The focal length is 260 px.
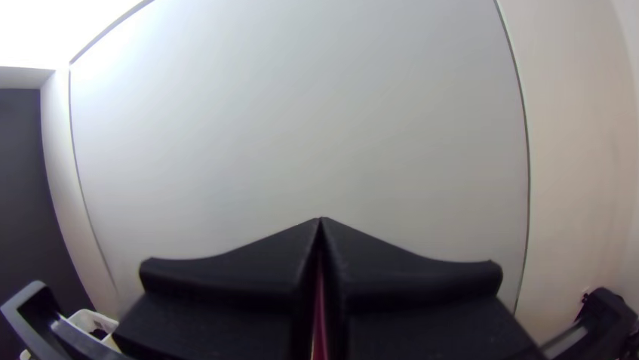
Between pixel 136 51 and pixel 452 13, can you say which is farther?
pixel 136 51

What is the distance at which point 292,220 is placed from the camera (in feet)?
2.46

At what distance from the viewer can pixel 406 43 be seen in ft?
1.98

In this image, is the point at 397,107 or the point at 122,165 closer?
the point at 397,107

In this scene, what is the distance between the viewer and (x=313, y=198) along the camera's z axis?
72.9 centimetres

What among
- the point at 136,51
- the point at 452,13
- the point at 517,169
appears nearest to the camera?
the point at 452,13

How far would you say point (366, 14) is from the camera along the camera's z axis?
1.967 ft

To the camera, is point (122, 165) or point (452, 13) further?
point (122, 165)

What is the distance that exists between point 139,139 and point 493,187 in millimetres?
1197

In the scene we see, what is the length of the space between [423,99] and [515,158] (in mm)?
359

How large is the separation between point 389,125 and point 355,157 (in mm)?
125

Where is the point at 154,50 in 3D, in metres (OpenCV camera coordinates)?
(-0.589, -0.442, 0.693)

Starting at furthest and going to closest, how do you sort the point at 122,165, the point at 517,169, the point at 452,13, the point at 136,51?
the point at 122,165
the point at 136,51
the point at 517,169
the point at 452,13

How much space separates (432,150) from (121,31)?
4.047 feet

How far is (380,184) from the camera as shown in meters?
0.70

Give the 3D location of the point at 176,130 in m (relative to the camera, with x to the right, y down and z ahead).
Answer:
(-0.467, -0.150, 0.740)

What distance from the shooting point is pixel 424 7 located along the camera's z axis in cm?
57.1

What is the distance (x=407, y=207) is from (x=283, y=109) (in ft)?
1.44

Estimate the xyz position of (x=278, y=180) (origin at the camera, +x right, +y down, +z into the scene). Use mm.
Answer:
(-115, 1, 730)

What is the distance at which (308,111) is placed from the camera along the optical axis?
67.8 centimetres

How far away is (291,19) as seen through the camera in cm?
62.7

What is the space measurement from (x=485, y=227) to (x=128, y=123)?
50.71 inches

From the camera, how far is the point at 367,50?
0.62 m
